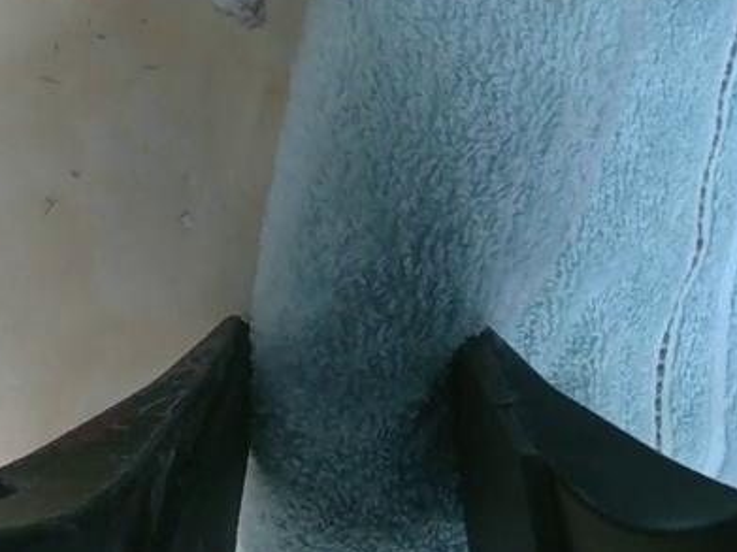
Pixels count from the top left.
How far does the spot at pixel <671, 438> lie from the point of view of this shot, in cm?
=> 18.1 centimetres
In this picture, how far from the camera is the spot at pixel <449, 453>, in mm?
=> 130 millimetres
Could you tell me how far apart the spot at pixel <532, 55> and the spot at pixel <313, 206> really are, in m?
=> 0.037 metres
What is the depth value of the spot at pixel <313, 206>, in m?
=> 0.118 metres
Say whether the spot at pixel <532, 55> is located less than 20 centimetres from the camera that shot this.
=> Yes
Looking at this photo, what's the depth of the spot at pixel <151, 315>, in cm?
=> 14.7 centimetres
